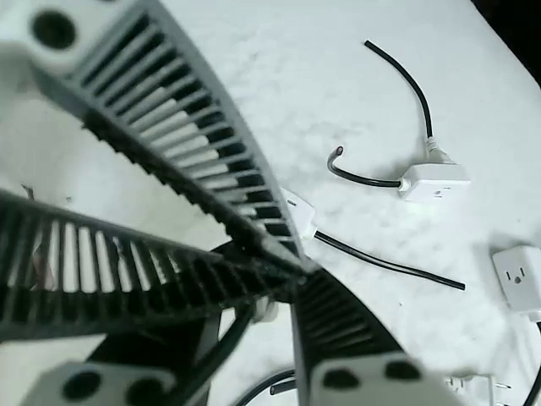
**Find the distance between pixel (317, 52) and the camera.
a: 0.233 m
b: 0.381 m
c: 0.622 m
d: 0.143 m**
b: 0.381 m

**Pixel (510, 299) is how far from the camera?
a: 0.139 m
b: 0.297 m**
b: 0.297 m

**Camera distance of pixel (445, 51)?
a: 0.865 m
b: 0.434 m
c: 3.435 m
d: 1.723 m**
b: 0.434 m

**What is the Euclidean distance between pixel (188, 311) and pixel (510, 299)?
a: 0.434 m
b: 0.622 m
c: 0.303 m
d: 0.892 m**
c: 0.303 m

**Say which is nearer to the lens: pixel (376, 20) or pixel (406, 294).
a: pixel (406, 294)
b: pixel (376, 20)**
a: pixel (406, 294)

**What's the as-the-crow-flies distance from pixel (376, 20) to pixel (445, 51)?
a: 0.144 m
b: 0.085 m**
b: 0.085 m

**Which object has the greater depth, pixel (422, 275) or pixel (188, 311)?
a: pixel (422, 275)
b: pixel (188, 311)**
a: pixel (422, 275)

